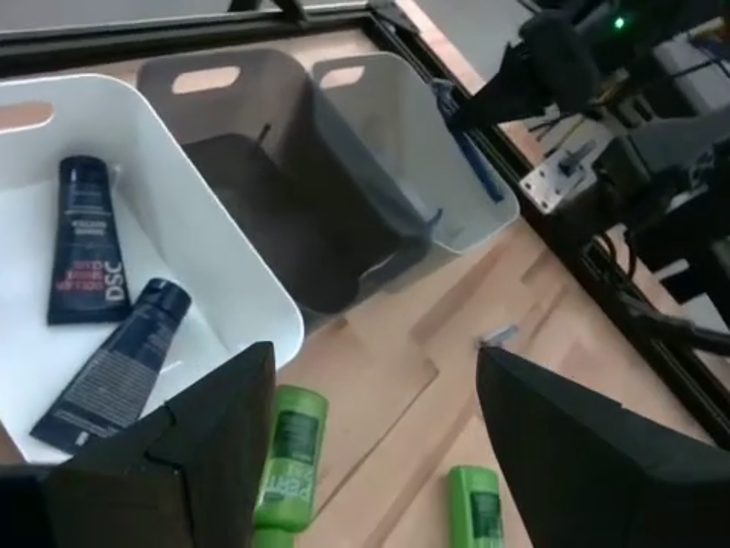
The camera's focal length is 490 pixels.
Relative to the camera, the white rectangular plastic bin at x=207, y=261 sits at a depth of 11.6in.
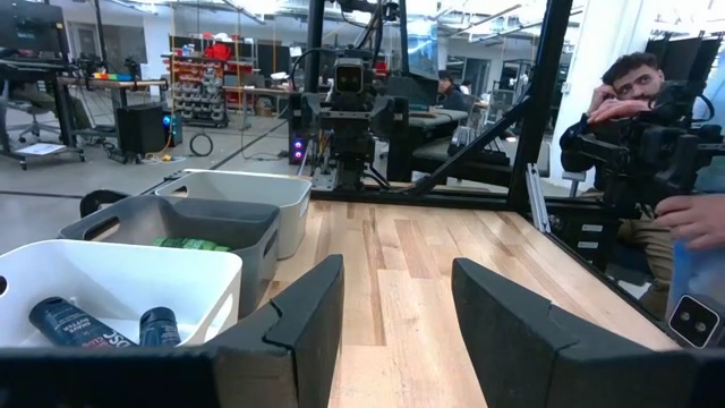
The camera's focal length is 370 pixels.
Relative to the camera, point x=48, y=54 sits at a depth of 128.6in.
